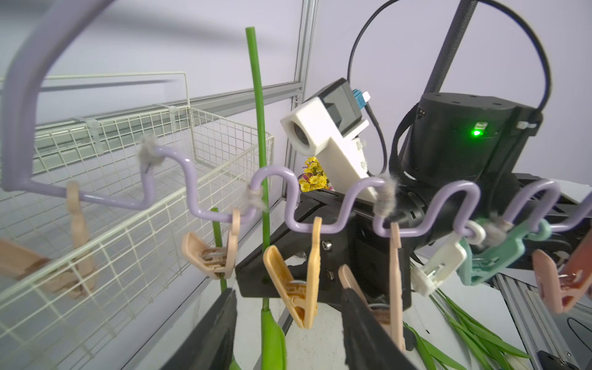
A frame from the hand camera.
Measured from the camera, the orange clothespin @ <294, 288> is 12.1 centimetres away.
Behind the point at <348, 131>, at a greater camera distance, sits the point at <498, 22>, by 29.2 centimetres.
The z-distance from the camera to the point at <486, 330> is 47.9 centimetres.
